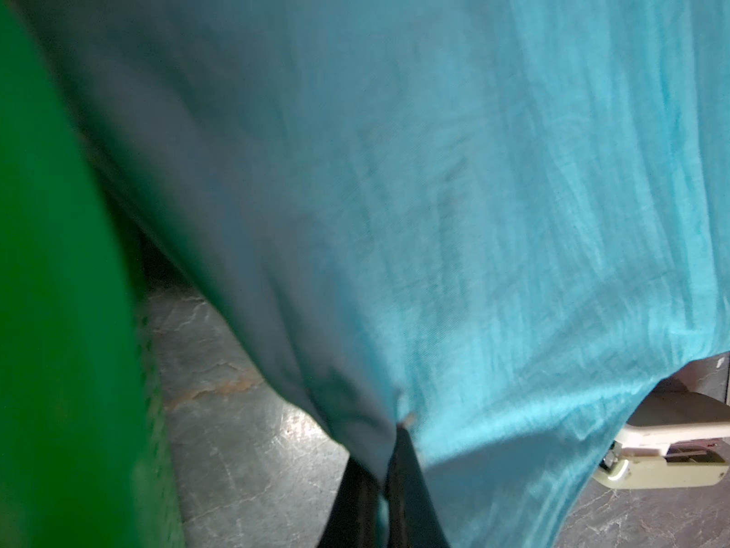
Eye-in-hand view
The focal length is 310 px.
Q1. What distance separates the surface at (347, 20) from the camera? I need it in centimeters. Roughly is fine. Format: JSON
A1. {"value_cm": 9}

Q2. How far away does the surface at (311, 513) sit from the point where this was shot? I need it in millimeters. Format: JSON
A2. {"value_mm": 148}

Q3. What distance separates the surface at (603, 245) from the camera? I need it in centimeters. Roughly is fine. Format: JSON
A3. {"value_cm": 11}

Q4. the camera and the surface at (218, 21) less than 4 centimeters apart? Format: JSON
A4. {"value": false}

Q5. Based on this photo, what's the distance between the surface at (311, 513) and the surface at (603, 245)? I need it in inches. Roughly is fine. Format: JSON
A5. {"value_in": 7}

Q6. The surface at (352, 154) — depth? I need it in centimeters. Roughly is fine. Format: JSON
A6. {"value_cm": 9}

